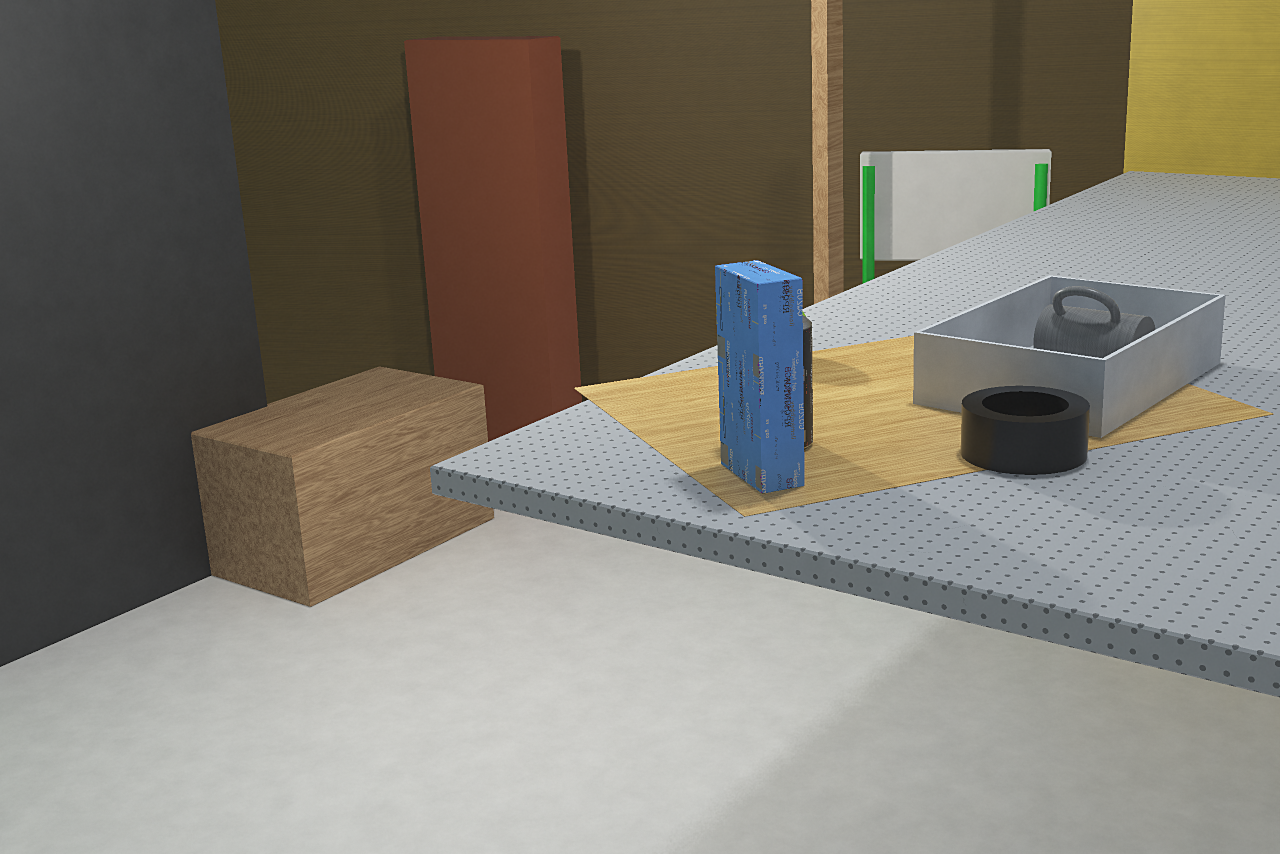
Query: Is pixel (23,59) less than 6 m out from the lens? True or false?
Result: True
Query: Need depth of the mug at pixel (1087,326) from the camera. Use metres. Roughly is fine.
Result: 1.5 m
Query: Which is closer to the camera if you compare pixel (1022,336) and the box at pixel (761,374)?
Result: The box at pixel (761,374)
Query: I'd like the distance from the camera to pixel (1071,342). Use metres. Roughly is fine.
Result: 1.5 m
Query: Give me the range from the camera to pixel (810,328). Use metres. Roughly is fine.
Result: 1.4 m
